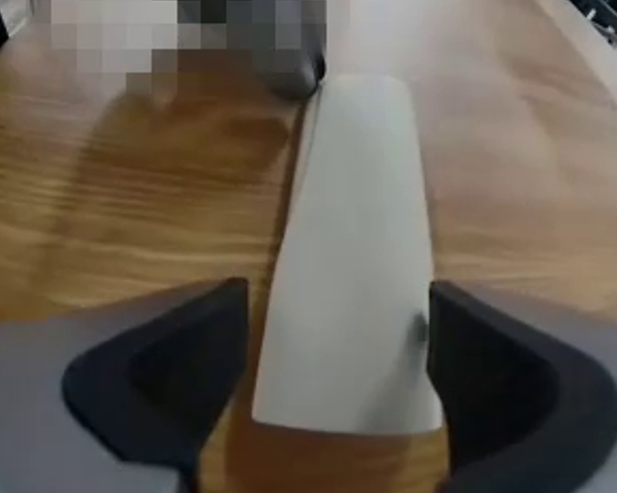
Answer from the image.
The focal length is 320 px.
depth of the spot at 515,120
About 0.213 m.
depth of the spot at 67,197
About 0.127 m.
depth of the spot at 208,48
About 0.174 m.
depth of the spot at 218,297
About 0.094 m.
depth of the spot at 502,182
About 0.185 m.
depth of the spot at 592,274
About 0.173 m.
